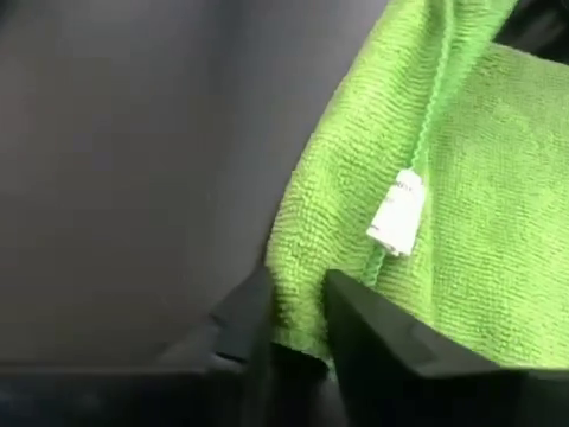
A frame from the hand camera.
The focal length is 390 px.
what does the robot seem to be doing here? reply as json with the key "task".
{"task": "grasping or handling a green cloth"}
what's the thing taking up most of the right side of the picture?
it's a bright green cloth that looks like a towel.
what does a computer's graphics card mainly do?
it handles the work of drawing images and video for the screen.
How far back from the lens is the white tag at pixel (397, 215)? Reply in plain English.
Judging by eye, the white tag at pixel (397, 215) is 11.7 centimetres from the camera.
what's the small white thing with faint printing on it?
a fabric tag
